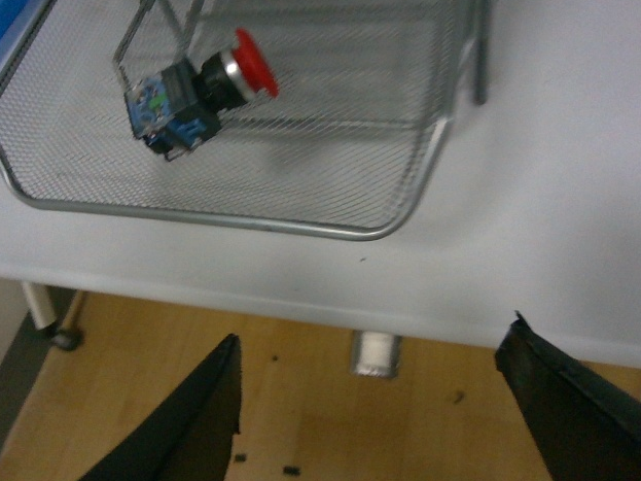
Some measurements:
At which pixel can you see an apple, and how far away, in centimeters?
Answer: no apple in this image
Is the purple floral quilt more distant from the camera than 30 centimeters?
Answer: purple floral quilt not visible
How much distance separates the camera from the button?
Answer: 22 centimeters
